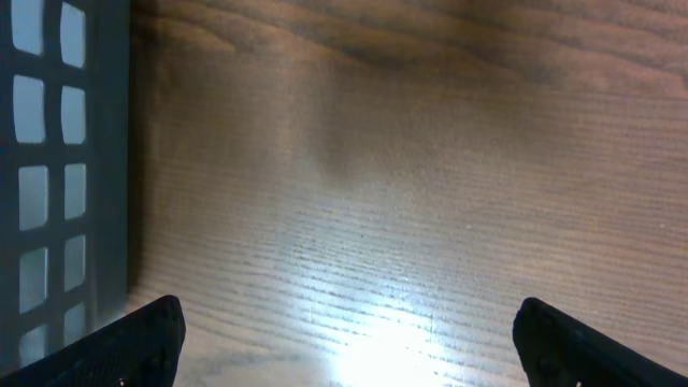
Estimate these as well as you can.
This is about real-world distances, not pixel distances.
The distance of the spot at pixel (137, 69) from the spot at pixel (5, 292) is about 139 millimeters.
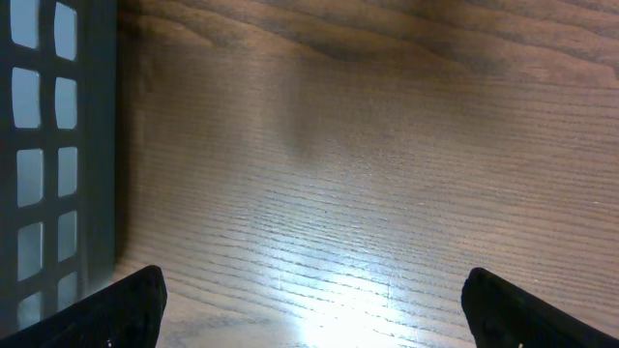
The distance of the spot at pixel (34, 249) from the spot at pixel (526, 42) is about 287 millimeters.
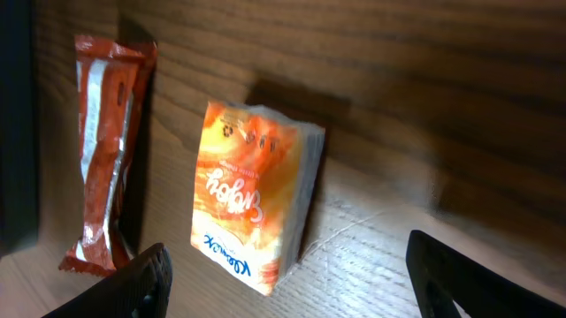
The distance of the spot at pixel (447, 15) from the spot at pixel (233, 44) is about 99 millimeters.
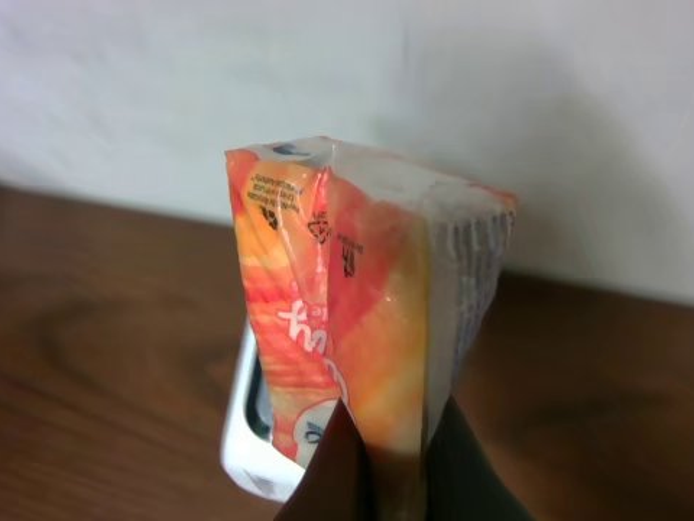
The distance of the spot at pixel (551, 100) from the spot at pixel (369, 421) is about 179 millimeters.
